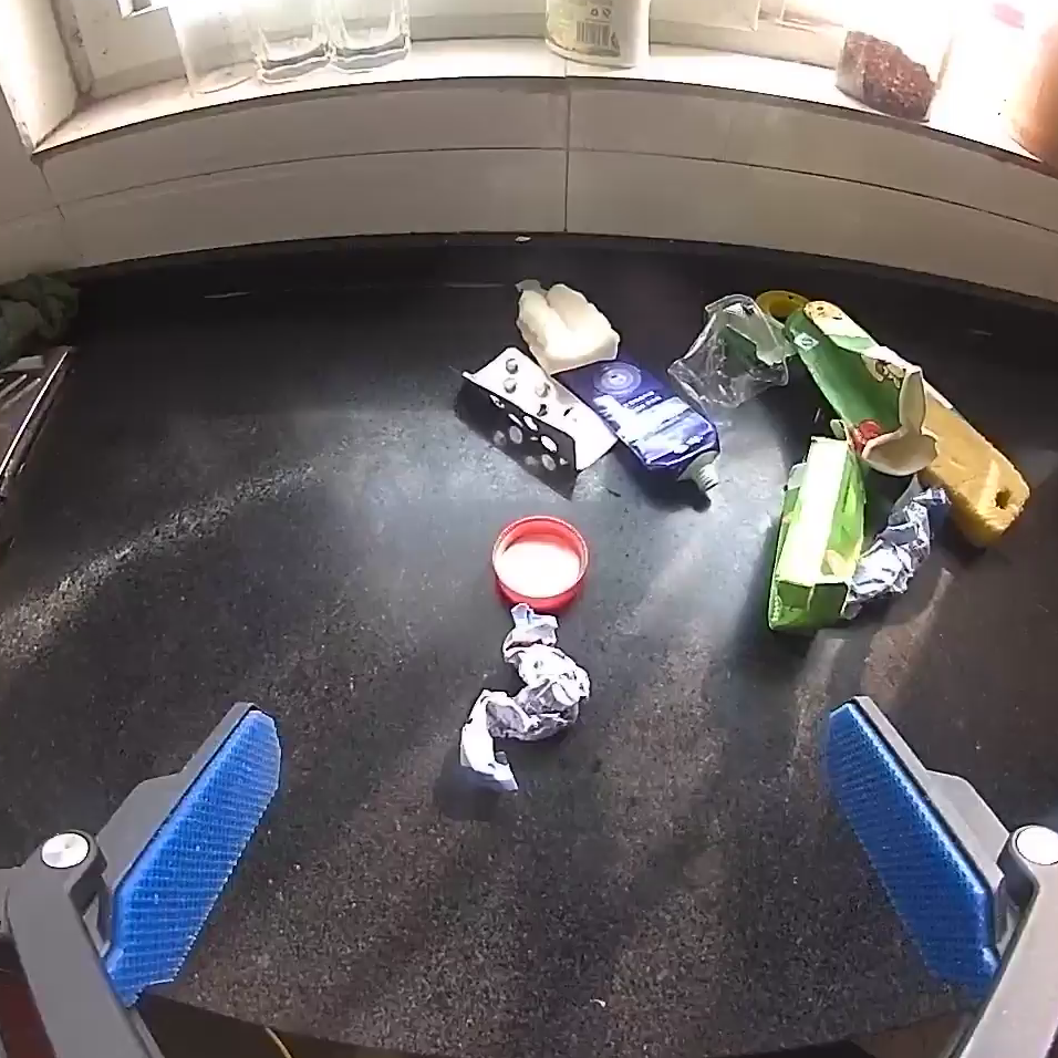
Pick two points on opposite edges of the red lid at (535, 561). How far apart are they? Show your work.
Real span ≈ 5.4 cm
Endpoints: (492, 551), (586, 574)
Apparent span = √((586 - 492)² + (574 - 551)²) = 97 px
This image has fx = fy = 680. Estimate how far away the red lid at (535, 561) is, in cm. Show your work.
Depth = focal length · real span / apparent span = 680 · 5.4 / 97 = 37.9 cm
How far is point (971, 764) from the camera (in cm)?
30.9
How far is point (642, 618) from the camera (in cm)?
36.3
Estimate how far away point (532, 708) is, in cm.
31.2
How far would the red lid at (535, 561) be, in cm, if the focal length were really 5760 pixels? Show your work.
Depth = focal length · real span / apparent span = 5760 · 5.4 / 97 = 320.7 cm
